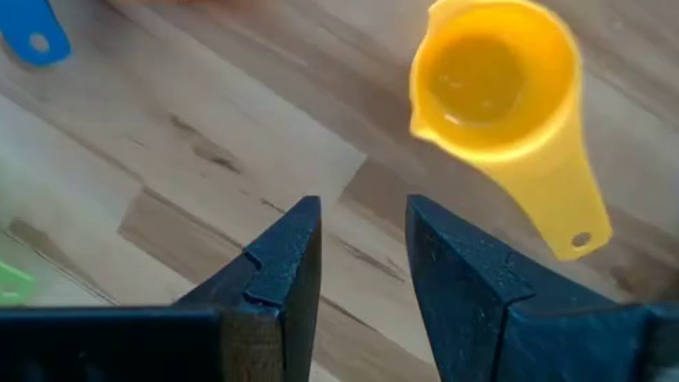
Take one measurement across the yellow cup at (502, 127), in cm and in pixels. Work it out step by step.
Actual span: about 6.5 cm
Endpoints: (429, 141), (579, 113)
Span in pixels = sqrt((579 - 429)^2 + (141 - 113)^2) = 153 px
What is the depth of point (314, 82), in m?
0.243
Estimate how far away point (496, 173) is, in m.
0.201
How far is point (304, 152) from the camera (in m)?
0.252
